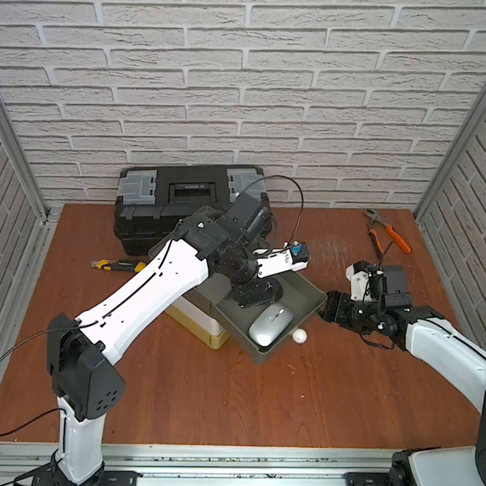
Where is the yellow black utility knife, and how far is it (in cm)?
(106, 265), 108.7 cm
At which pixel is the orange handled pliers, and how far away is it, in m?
(373, 221), 1.207 m
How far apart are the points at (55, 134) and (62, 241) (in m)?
0.305
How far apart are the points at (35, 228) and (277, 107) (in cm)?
81.3
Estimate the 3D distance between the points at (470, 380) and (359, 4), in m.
0.744
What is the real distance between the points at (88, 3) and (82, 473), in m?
0.886
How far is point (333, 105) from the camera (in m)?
0.995
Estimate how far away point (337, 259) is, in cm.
112.8
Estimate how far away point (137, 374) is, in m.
0.907
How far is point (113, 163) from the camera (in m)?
1.134
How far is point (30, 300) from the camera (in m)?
1.034
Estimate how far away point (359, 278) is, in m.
0.837
